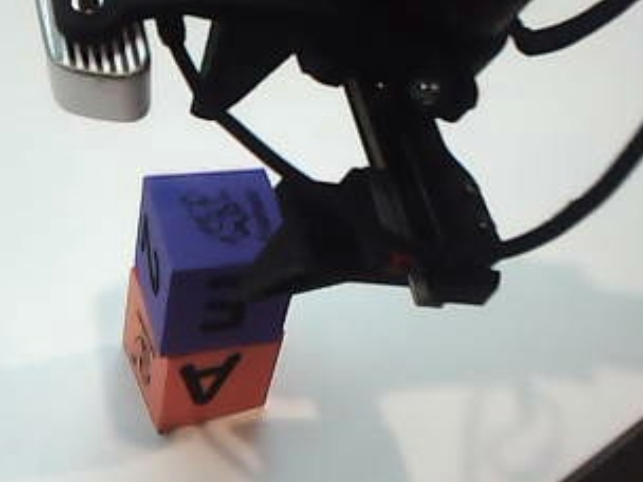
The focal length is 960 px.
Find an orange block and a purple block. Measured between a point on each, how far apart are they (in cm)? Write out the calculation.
Orange block: pixel (191, 390), depth: about 39.4 cm
Purple block: pixel (204, 223), depth: about 35.9 cm
Difference across the image: about 7.0 cm
Depth difference = 39.4 - 35.9 = 3.5 cm
Total distance = sqrt(difference across the image^2 + depth difference^2) = sqrt(7.0^2 + 3.5^2) = 7.8 cm
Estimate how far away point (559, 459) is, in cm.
43.6
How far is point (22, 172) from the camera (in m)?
0.504
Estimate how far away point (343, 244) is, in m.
0.273
